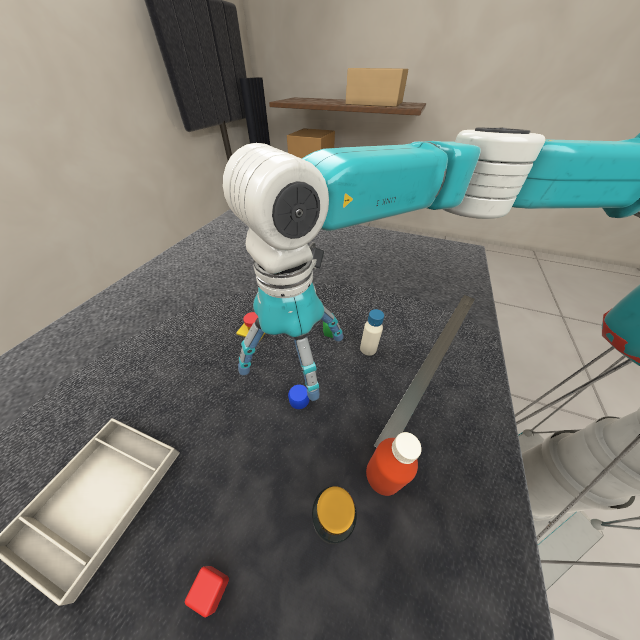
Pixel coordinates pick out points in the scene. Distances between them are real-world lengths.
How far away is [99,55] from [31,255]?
1051 mm

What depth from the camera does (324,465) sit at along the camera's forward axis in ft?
1.32

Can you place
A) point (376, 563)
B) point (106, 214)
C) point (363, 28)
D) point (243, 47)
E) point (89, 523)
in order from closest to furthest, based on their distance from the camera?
point (376, 563) → point (89, 523) → point (106, 214) → point (363, 28) → point (243, 47)

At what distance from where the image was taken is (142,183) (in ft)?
5.12

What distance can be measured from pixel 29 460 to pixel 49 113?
1561 millimetres

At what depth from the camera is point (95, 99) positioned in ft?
4.08

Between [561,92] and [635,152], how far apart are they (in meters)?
2.29

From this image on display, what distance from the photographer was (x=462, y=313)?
0.65 m

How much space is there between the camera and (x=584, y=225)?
2.08 metres

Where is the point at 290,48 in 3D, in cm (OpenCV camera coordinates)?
(-24.0, -221.2, 198.4)

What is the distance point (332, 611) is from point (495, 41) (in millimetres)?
2801

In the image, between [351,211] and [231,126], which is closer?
[351,211]

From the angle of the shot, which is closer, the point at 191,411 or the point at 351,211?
the point at 351,211

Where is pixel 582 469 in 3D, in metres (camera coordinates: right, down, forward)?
(0.616, 0.351, 0.571)

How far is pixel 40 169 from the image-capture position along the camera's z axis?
1129 millimetres

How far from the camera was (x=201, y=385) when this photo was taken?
1.650ft

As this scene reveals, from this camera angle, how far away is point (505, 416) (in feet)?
1.52

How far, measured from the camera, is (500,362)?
54.7 cm

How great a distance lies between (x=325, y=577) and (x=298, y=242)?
41.4cm

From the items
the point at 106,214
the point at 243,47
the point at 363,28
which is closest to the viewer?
the point at 106,214

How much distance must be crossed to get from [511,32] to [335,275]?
222.1 cm

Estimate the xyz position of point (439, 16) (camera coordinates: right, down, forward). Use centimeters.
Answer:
(79.5, -201.9, 162.0)

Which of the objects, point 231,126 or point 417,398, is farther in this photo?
point 231,126
